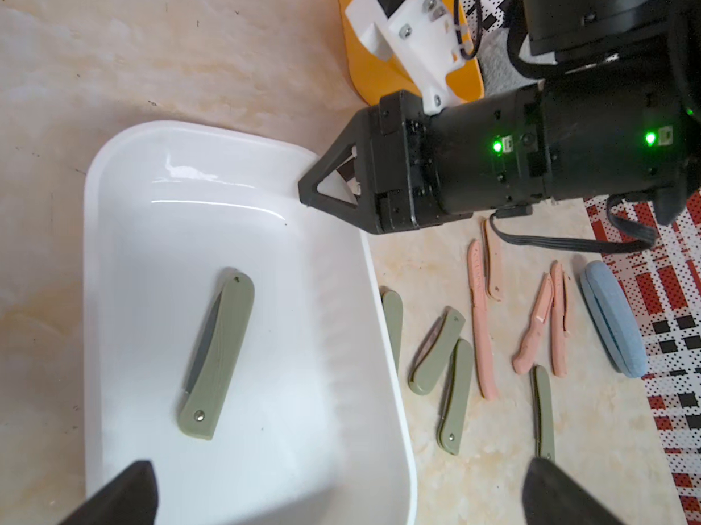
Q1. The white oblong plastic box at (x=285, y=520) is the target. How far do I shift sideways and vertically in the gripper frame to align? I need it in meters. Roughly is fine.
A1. Left 0.03 meters, down 0.16 meters.

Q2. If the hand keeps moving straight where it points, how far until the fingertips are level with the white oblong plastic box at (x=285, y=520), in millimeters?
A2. 84 millimeters.

